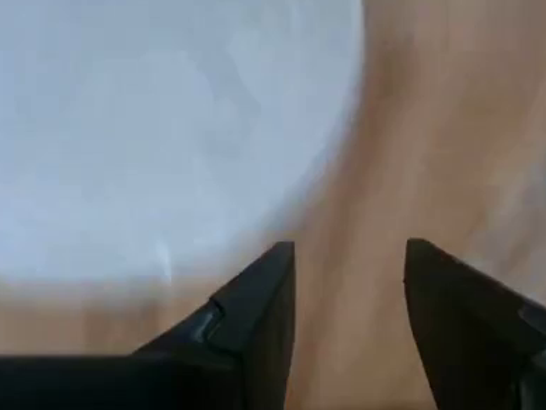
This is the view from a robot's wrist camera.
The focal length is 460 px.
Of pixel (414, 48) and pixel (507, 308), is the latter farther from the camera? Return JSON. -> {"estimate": false}
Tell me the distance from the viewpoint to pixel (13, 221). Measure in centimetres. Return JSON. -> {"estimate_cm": 22.8}
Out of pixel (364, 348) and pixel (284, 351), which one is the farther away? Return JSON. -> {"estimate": "pixel (364, 348)"}
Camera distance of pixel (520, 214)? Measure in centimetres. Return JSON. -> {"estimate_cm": 28.6}
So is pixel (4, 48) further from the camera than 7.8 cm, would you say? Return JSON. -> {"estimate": true}
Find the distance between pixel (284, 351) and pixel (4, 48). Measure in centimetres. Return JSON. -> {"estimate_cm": 17.6}
